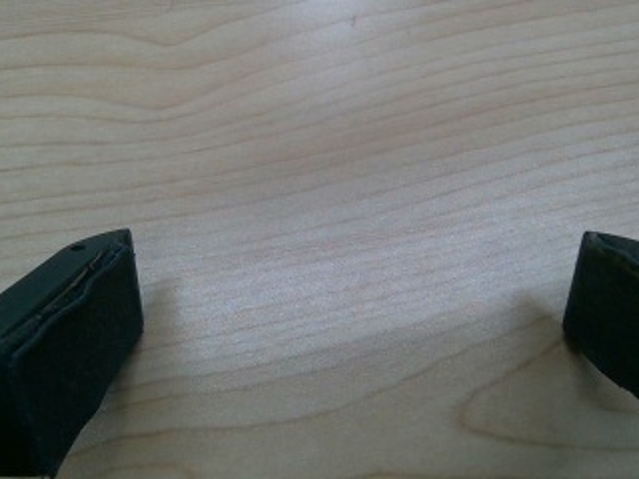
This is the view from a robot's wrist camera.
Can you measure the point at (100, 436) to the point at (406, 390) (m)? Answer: around 0.083 m
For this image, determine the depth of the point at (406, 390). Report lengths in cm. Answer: around 11.9 cm
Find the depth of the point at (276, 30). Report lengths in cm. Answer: around 16.6 cm
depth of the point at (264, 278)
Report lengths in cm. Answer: around 12.9 cm
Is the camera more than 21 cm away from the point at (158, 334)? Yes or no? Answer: no
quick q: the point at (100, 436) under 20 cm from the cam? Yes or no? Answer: yes
